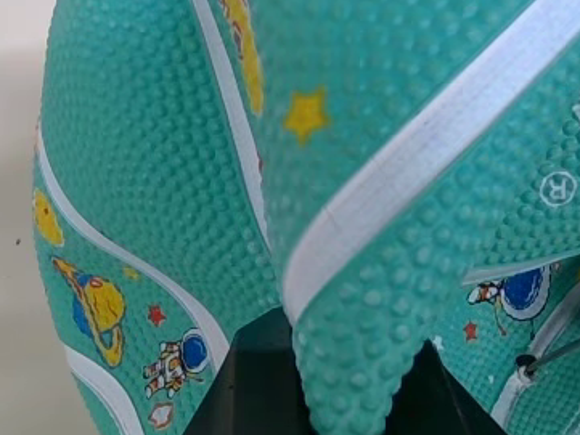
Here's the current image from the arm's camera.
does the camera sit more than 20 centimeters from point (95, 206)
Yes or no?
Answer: no
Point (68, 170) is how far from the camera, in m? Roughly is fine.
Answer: 0.11 meters or so.
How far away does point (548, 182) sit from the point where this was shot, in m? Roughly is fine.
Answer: About 0.10 meters.
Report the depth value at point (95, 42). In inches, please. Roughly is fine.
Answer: 4 inches, roughly.
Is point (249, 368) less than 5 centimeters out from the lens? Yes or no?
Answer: no
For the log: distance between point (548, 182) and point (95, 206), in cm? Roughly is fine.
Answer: Approximately 7 centimeters.
